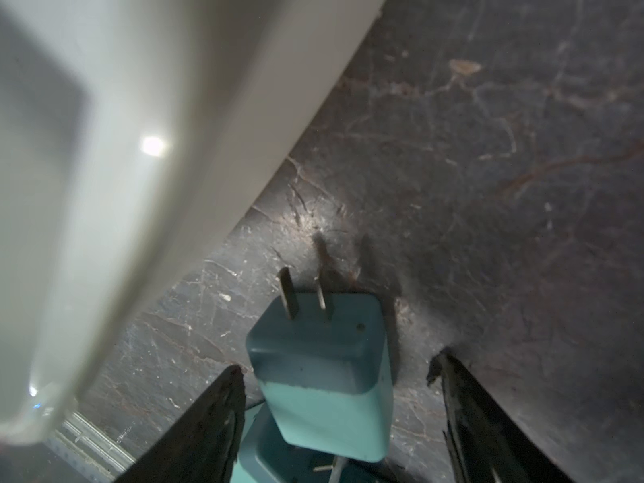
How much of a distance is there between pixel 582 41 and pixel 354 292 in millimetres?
83

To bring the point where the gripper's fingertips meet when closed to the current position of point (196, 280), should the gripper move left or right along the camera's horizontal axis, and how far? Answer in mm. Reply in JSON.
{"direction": "left", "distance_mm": 62}

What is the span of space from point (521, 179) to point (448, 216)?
0.063 feet

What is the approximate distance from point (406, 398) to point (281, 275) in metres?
0.068

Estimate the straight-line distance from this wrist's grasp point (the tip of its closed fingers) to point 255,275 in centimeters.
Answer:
5.1

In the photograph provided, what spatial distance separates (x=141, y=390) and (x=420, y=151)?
0.693ft

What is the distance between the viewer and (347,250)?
3.58 inches

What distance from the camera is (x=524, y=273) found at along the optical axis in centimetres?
7.3

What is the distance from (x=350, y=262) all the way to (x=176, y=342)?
0.362 ft

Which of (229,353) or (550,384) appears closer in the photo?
(550,384)

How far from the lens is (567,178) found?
62 mm

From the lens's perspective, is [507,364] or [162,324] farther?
[162,324]

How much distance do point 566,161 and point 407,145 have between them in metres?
0.038

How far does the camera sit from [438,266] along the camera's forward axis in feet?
0.269

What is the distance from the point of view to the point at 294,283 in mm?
104

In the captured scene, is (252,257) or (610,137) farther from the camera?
(252,257)

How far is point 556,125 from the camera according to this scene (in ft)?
0.194

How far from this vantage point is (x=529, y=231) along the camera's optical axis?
0.226ft

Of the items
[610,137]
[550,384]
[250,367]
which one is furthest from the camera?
[250,367]

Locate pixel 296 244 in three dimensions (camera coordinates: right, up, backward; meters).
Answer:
(-0.008, -0.001, -0.097)

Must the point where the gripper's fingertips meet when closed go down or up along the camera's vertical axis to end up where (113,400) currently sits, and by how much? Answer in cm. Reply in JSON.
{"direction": "down", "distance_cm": 5.5}

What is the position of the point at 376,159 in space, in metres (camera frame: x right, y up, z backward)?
(0.016, 0.022, -0.077)

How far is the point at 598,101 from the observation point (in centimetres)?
5.5

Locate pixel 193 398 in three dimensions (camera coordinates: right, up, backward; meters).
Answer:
(-0.073, -0.084, -0.163)

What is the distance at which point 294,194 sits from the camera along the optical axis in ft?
0.298

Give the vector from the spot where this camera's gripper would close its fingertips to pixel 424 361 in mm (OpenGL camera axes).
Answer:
(31, 8, -1)

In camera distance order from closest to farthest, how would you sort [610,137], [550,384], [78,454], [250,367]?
[610,137] < [550,384] < [250,367] < [78,454]
